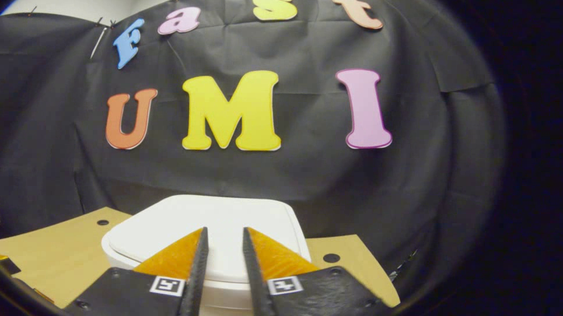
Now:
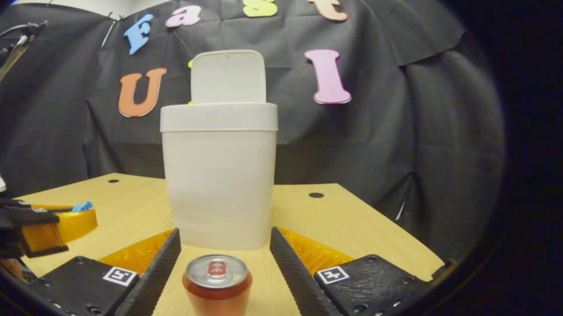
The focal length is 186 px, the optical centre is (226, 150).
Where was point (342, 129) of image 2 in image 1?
[374, 178]
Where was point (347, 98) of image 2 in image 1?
[387, 141]
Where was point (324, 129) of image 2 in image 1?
[354, 180]
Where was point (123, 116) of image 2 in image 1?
[112, 147]
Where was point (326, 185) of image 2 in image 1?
[344, 237]
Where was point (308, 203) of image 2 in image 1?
hidden
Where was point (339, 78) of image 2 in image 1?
[379, 111]
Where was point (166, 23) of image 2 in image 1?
[159, 29]
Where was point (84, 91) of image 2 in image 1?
[71, 113]
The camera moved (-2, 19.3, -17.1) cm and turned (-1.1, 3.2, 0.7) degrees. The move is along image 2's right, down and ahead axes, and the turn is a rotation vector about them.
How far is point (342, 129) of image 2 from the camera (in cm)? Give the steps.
Match in image 1: (374, 178)
Lens distortion: too large to triangulate
Depth ≈ 65.5 cm
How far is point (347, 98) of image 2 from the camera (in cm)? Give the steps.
Match in image 1: (387, 141)
Lens distortion: too large to triangulate
Depth ≈ 62.1 cm
